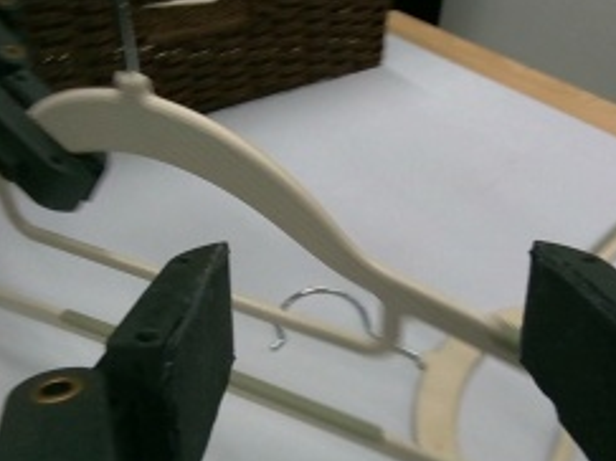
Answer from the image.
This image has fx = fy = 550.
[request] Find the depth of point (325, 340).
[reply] 10.6 inches from the camera.
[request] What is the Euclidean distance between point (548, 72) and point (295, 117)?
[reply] Estimated: 51.6 inches.
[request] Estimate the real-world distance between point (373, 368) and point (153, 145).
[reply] Straight line: 6.1 inches.
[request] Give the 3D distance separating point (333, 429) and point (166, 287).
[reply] It comes to 6.6 inches.
